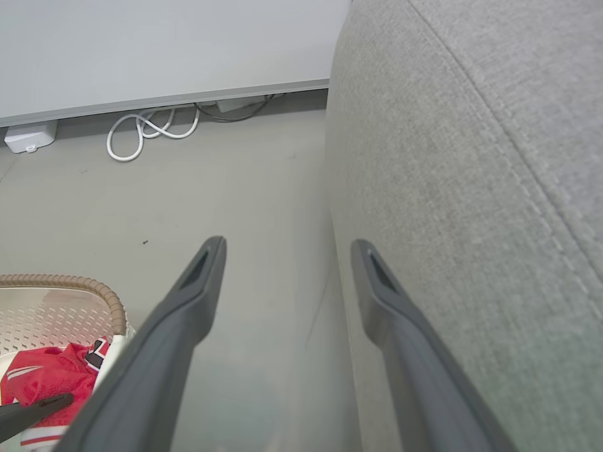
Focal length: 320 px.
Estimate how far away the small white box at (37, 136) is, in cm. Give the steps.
Real size: about 10.1 cm
Endpoints: (5, 141), (55, 134)
Apparent size = sqrt((55 - 5)^2 + (141 - 134)^2) = 50 px
Distance from the camera = focal length * real size / apparent size = 320 * 10.1 / 50 = 64.6 cm
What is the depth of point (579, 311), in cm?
8.0
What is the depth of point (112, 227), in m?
0.536
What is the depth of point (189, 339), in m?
0.077
